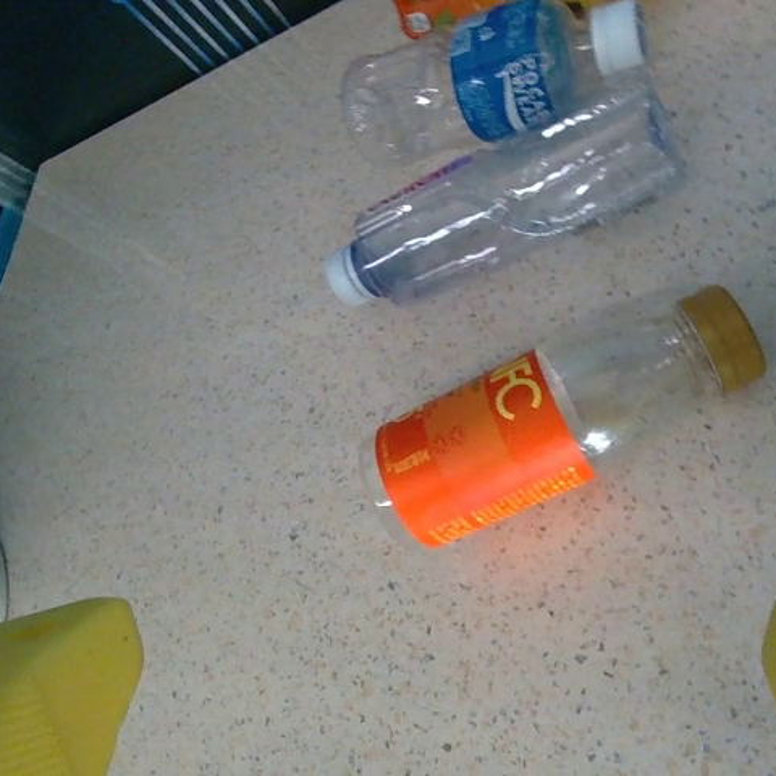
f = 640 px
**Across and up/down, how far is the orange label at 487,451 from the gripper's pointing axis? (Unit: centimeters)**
You'd move 1.6 cm right and 5.2 cm down.

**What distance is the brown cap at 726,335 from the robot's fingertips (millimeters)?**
Looks like 179 mm.

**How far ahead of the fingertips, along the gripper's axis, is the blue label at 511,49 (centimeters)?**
Approx. 27.4 cm.

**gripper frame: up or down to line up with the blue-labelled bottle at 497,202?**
Move the gripper up.

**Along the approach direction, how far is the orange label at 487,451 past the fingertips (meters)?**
About 0.135 m.

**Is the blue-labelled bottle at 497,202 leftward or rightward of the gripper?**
My answer: right.

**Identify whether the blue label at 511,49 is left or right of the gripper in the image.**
It's right for the blue label at 511,49.

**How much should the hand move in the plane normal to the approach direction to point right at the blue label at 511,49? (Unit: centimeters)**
It's 3.1 cm right and 8.7 cm up in the gripper's frame.

